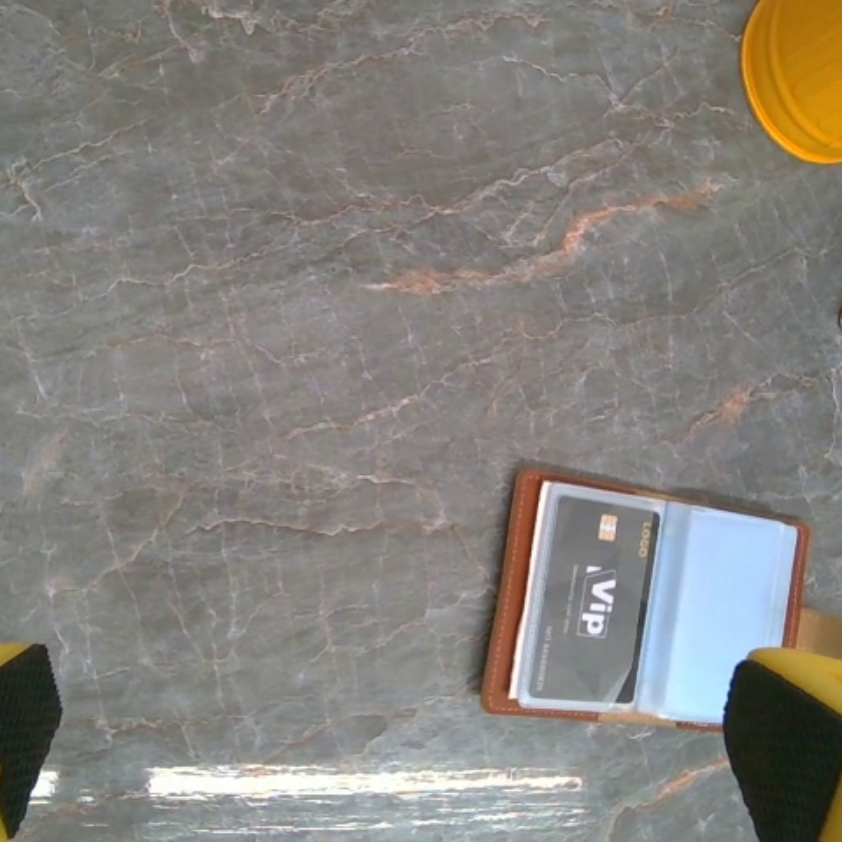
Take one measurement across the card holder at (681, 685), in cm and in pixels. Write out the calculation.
Real span ≈ 10.0 cm
Opposite edges: (688, 727), (723, 508)
Span in the image = √((723 − 688)² + (727 − 508)²) = 222 px
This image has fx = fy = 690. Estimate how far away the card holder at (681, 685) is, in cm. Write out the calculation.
Depth = focal length × real span ÷ span in the image = 690 × 10.0 ÷ 222 = 31.1 cm
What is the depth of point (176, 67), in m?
0.267
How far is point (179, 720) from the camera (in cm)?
26.6
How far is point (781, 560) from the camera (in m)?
0.324
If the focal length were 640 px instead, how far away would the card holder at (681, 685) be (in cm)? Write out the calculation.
Depth = focal length × real span ÷ span in the image = 640 × 10.0 ÷ 222 = 28.8 cm
